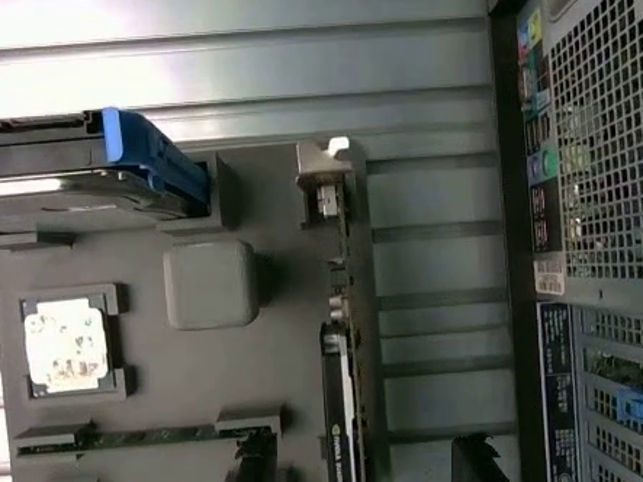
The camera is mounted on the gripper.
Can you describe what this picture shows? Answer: A grey tray holding computer parts, including a processor, a graphics card and a memory stick, sits on a ridged metal surface beside a computer case.
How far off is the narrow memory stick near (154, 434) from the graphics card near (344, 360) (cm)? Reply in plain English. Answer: Straight line: 13.3cm.
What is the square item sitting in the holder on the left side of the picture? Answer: A processor chip
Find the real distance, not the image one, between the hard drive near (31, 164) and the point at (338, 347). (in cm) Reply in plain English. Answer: Around 14.1cm, point to point.
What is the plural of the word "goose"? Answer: Geese
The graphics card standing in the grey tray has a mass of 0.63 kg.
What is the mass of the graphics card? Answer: 0.63 kg
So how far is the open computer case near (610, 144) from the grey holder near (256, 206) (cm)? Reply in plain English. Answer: Somewhere around 18.8cm.
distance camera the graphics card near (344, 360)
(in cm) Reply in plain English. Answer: I'd say 25.1cm.
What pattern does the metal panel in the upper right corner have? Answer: A mesh of small holes
